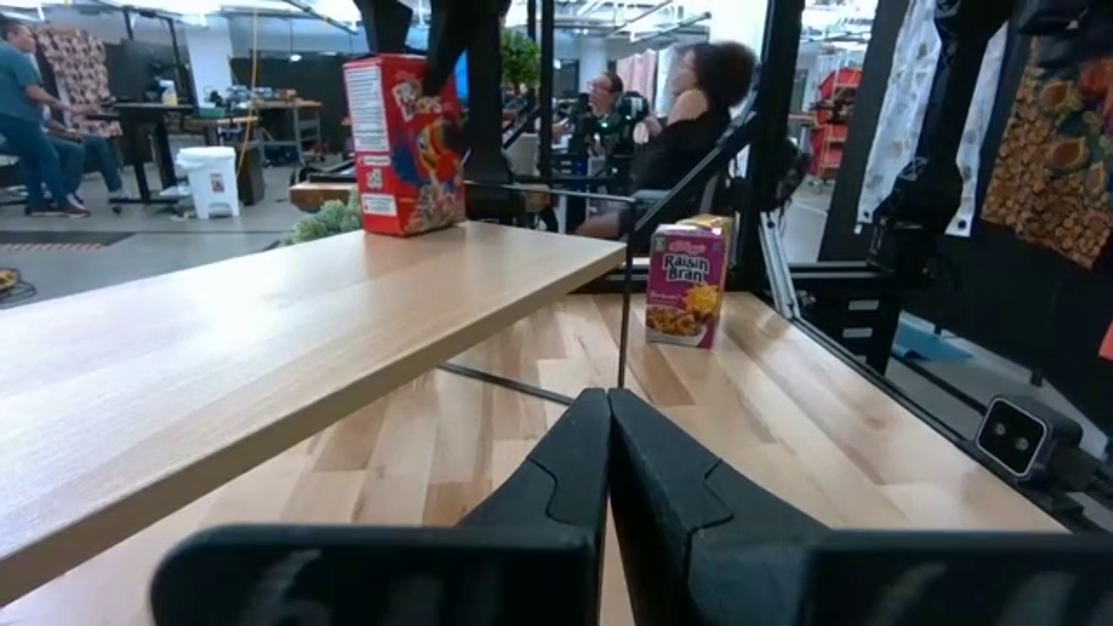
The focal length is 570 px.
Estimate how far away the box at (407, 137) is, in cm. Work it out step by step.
Real size ≈ 12.2 cm
Opposite edges: (398, 56), (418, 234)
Size in the image = √((418 - 398)² + (234 - 56)²) = 179 px
Depth = focal length × real size / size in the image = 570 × 12.2 / 179 = 38.8 cm
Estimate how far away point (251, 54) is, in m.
4.33
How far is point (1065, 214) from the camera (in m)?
2.02
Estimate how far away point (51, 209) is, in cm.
423.1
